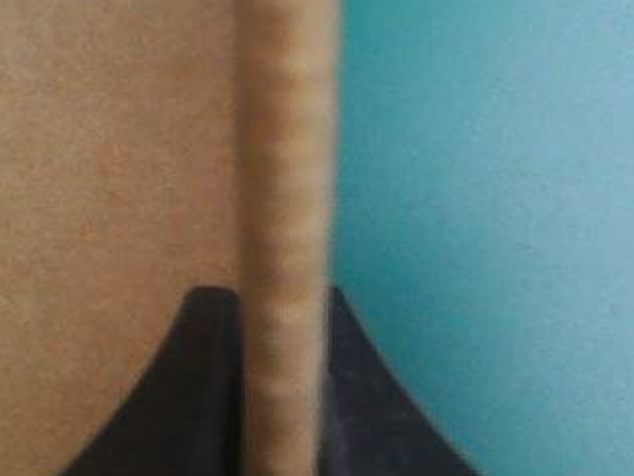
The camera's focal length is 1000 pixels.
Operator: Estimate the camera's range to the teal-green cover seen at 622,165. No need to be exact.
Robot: Around 13 in.
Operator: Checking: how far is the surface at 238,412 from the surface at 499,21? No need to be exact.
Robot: Roughly 11 in.
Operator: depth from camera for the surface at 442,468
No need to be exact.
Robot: Around 3 in.
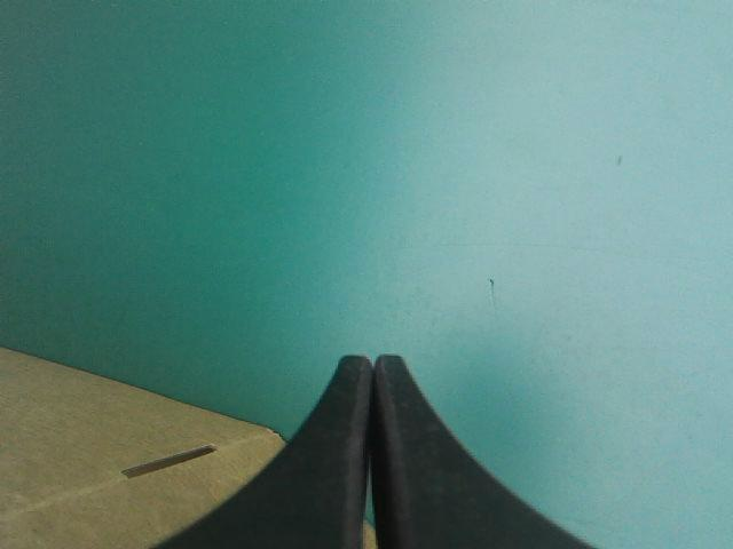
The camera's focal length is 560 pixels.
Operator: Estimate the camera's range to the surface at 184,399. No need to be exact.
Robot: Around 12 in.
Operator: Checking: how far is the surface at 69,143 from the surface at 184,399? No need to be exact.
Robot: Roughly 7 in.
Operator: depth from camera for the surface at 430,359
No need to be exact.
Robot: Around 11 in.
